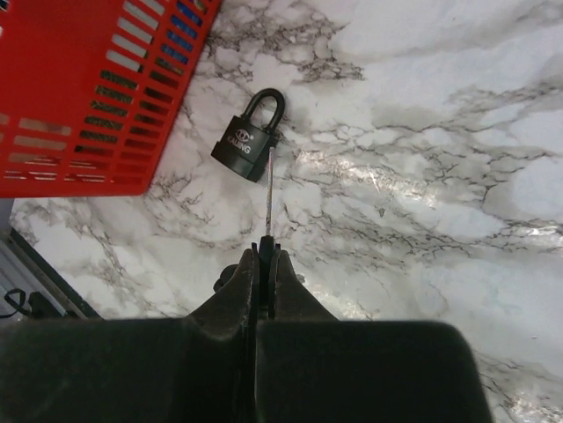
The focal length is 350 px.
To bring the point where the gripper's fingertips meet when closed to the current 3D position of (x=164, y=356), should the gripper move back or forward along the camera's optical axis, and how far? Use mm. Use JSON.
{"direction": "back", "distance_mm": 116}

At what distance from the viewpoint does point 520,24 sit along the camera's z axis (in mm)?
246

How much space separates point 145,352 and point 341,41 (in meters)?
0.34

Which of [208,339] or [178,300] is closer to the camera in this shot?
[208,339]

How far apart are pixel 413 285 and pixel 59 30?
34.2 cm

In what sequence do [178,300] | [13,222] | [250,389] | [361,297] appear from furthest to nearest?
[13,222] > [178,300] > [361,297] > [250,389]

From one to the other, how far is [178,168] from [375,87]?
0.24 m

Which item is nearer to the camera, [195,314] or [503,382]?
[195,314]

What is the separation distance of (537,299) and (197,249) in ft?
1.02

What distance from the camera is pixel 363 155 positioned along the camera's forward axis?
0.976 feet

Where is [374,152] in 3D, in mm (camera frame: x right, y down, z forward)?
(77, -51, 293)

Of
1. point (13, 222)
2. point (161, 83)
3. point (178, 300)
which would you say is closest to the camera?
point (161, 83)

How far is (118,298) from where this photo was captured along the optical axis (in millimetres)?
449

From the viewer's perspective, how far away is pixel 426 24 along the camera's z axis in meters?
0.28

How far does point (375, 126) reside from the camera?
0.29 metres

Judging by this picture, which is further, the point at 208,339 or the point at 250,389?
the point at 250,389

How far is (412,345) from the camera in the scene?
33mm

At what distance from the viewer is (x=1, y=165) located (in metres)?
0.28

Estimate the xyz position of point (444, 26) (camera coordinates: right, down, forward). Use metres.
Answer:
(0.128, -0.148, 0.271)

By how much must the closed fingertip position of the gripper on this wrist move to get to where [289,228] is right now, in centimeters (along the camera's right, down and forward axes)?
(1.2, -0.5, 18.0)

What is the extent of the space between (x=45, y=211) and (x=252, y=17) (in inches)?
17.84

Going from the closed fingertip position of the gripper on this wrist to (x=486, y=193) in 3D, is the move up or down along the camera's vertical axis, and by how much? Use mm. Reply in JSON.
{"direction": "up", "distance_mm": 34}

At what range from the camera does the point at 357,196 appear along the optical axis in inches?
11.71

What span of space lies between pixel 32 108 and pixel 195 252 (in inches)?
7.81

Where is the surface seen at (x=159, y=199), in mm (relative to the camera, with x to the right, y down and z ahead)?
(-152, -17, 422)

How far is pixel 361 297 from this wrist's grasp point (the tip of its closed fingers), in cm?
16.5

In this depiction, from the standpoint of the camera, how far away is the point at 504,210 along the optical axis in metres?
0.24
